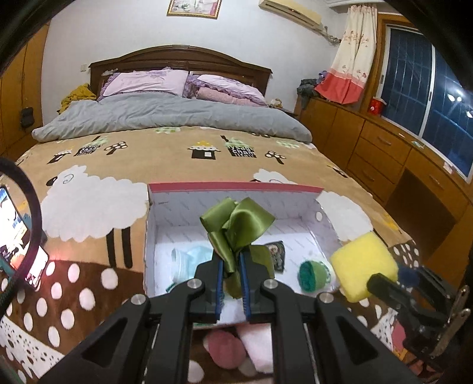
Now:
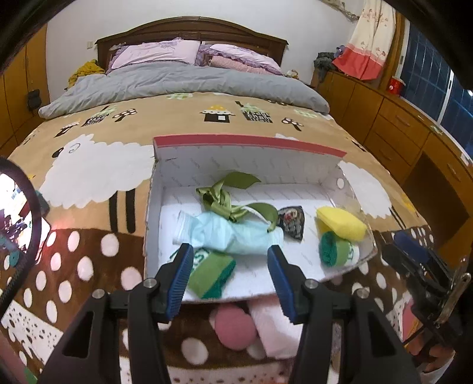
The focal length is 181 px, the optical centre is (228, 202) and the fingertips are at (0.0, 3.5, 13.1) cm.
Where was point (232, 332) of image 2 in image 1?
[224, 353]
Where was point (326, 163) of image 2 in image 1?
[304, 199]
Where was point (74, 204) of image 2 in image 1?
[73, 238]
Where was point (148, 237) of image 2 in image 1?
[147, 274]
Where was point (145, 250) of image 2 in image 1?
[145, 285]
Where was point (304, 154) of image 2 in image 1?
[284, 194]
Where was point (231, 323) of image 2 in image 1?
[223, 346]
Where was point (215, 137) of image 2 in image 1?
[202, 184]
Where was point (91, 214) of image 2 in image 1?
[90, 249]
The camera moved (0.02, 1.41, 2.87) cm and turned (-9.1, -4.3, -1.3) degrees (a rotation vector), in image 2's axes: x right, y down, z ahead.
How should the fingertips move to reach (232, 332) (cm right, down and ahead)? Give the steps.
Match in image 1: (224, 353)
Lens distortion: too large to triangulate
Estimated depth: about 13.3 cm
Right of the camera: about 0.4 cm
Down from the camera: about 11.8 cm
Offset = (right, down, depth) - fingertips = (0.4, 11.8, 13.3) - (0.0, 3.5, 13.1) = (0.4, 8.3, 0.2) cm
Between the fingers? no
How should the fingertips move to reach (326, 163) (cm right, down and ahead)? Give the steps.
Match in image 1: (304, 199)
Lens distortion: too large to triangulate
Estimated depth: about 25.1 cm
Right of the camera: about 15.4 cm
Down from the camera: about -6.1 cm
Offset = (right, down, depth) - fingertips = (15.4, -6.1, 25.1) - (0.0, 3.5, 13.1) = (15.4, -9.6, 12.0) cm
Between the fingers? no
